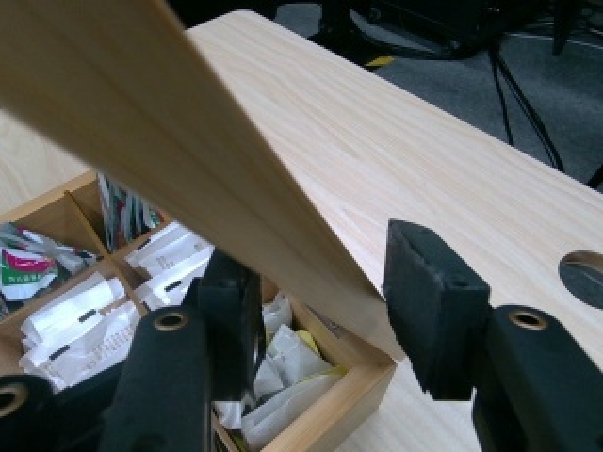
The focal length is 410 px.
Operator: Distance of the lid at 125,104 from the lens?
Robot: ~0.039 m
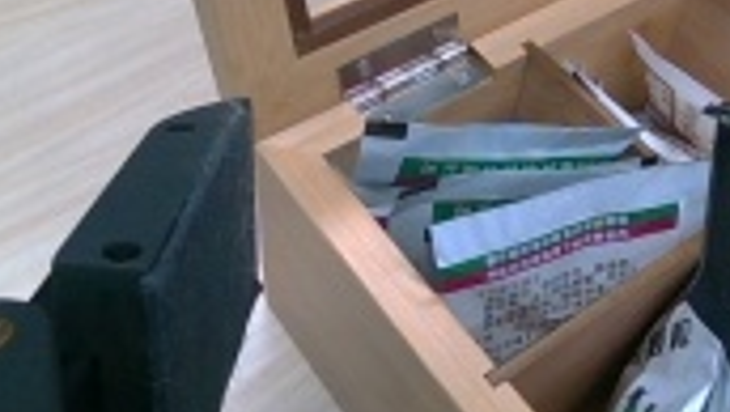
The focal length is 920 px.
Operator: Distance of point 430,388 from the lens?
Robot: ~0.193 m
